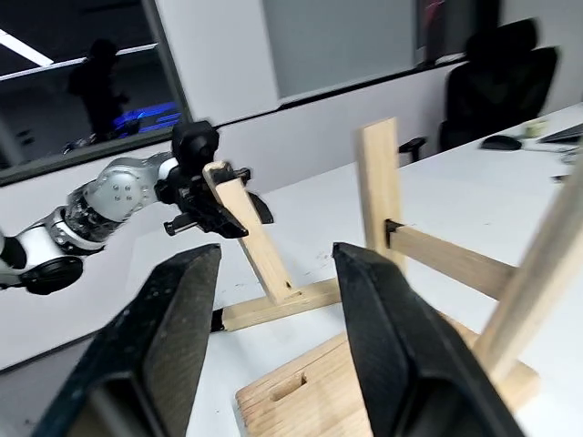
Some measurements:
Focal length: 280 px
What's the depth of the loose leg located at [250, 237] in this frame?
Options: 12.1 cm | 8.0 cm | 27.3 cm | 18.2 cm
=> 27.3 cm
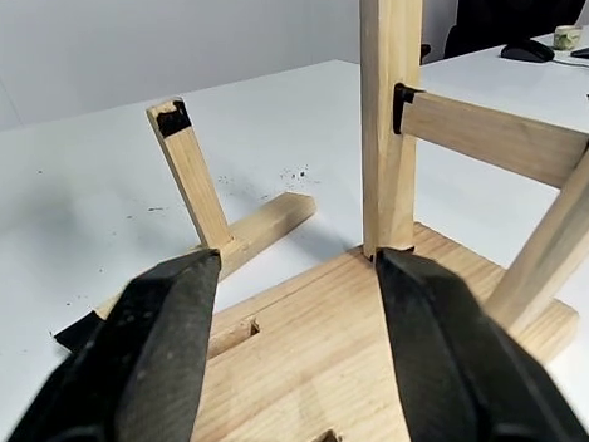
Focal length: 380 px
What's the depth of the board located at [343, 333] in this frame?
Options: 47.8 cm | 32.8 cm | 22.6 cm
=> 22.6 cm
